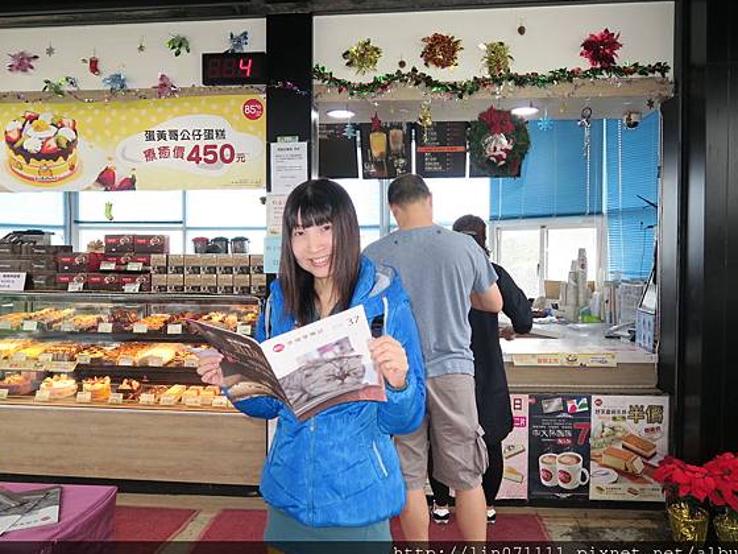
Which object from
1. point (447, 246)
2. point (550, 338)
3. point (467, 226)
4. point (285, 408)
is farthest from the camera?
point (550, 338)

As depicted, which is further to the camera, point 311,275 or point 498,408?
point 498,408

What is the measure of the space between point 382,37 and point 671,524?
11.2 feet

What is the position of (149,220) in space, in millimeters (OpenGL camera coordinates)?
(-3355, 857, -9210)

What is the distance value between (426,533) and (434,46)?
9.47ft

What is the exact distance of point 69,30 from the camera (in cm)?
420

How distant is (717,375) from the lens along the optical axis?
11.4 ft

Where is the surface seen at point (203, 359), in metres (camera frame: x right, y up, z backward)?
(-0.47, -0.24, -1.73)

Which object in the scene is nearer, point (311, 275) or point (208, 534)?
point (311, 275)

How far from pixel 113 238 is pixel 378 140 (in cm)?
205

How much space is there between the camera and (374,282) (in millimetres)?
1716

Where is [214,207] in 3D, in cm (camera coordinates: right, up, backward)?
(-237, 106, -921)

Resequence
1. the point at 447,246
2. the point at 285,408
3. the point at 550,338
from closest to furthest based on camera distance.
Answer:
the point at 285,408
the point at 447,246
the point at 550,338

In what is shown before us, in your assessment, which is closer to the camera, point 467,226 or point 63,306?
point 467,226

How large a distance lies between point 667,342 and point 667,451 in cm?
67

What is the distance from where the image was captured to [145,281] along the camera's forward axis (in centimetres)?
412

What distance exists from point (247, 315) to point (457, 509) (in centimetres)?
195

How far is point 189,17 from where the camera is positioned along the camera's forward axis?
4.08 metres

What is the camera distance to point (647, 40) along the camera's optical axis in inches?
151

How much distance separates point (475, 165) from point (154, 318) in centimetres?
252

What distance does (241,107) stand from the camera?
4.08 meters

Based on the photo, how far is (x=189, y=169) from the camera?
13.5 ft

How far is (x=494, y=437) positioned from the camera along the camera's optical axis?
3.18m
